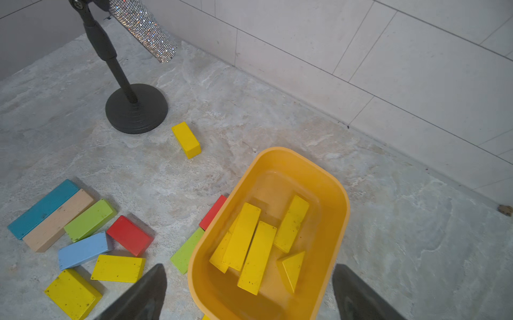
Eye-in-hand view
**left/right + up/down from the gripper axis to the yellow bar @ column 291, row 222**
Right by 6.9 centimeters and down by 12.4 centimeters.

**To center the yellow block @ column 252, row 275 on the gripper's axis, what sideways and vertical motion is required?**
Right by 0.2 centimeters and down by 15.0 centimeters.

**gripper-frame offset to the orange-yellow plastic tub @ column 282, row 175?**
Right by 6.1 centimeters, down by 7.9 centimeters and forward by 24.7 centimeters.

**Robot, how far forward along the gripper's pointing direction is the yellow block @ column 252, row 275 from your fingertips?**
10.2 centimeters.

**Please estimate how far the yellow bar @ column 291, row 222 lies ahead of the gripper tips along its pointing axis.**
17.2 centimeters.

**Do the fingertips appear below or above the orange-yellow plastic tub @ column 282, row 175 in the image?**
Below.

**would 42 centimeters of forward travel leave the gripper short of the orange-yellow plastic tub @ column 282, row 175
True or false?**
False.

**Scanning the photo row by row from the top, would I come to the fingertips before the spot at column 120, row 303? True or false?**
True.

